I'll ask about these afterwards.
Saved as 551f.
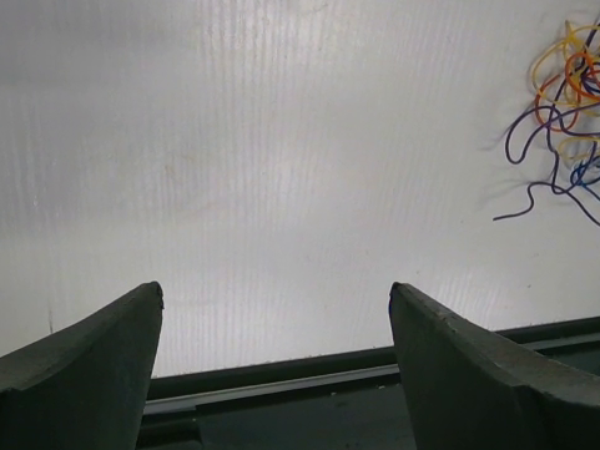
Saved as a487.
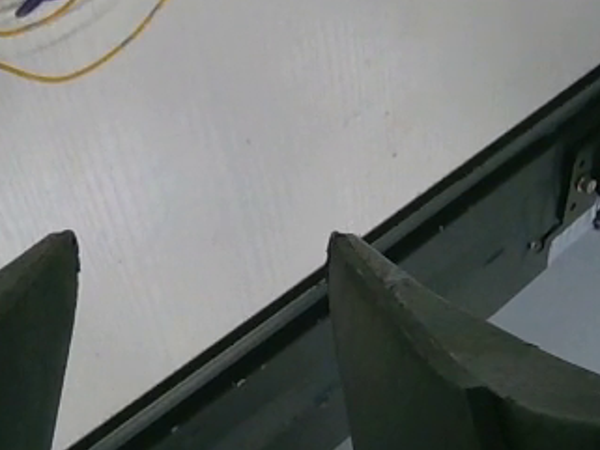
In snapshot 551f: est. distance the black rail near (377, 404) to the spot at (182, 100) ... 27 centimeters
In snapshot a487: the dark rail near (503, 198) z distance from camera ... 47 centimeters
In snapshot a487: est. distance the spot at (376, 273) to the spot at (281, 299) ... 25 centimeters
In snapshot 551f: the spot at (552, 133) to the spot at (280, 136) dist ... 18 centimeters
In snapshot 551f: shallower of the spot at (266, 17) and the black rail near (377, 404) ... the spot at (266, 17)
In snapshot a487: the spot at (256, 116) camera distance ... 29 centimeters
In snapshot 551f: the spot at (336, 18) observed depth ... 24 centimeters
